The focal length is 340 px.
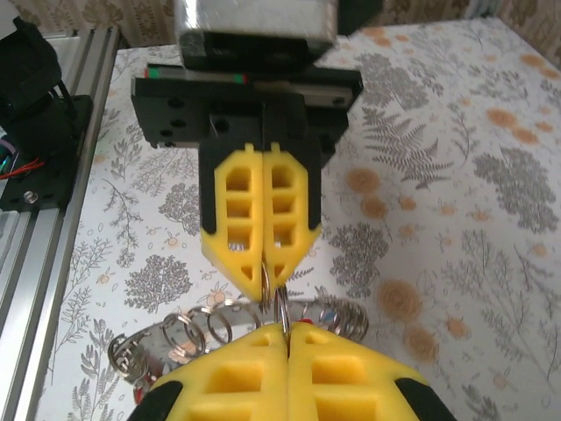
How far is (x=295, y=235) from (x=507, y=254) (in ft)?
0.983

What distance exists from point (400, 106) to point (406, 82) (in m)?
0.063

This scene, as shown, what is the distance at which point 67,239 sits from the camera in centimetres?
35.7

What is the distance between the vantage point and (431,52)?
573 millimetres

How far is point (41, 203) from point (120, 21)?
1.376 ft

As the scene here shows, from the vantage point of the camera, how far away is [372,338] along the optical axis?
29.6cm

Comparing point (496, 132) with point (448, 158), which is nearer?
point (448, 158)

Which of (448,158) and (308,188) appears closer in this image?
(308,188)

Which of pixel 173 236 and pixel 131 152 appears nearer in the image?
pixel 173 236

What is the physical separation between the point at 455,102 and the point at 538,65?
0.194 m

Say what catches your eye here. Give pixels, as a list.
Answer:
- keyring [145,351]

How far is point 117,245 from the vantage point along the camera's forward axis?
351mm

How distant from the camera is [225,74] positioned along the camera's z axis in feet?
0.454

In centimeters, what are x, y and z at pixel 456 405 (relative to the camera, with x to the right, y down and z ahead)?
(13.6, 15.3, 26.5)

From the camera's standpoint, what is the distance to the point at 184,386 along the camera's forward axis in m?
0.062

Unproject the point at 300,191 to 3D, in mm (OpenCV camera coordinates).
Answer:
(7, -8, 145)

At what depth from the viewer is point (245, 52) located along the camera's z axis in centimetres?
10.4

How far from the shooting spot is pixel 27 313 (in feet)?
1.014
